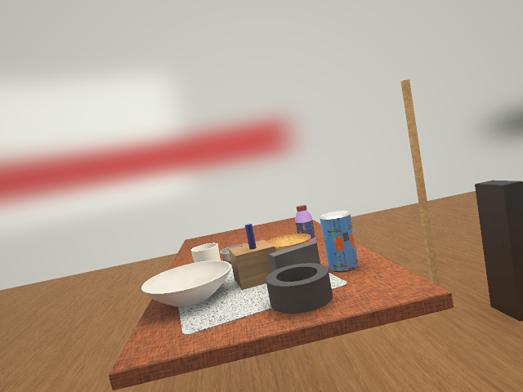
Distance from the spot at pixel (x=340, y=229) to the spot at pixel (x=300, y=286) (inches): 8 inches
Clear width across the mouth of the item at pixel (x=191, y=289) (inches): 7 inches
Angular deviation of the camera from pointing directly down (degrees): 85°
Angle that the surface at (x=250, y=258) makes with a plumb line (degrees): 0°
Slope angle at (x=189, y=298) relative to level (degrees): 43°
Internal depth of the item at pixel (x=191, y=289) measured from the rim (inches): 2 inches
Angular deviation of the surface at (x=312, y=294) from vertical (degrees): 0°
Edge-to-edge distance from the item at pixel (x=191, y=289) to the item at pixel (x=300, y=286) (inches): 4 inches
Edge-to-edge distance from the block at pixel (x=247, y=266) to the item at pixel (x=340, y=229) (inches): 4 inches
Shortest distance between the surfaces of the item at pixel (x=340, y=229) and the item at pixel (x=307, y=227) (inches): 9 inches
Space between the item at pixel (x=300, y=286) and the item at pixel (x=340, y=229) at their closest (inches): 3 inches
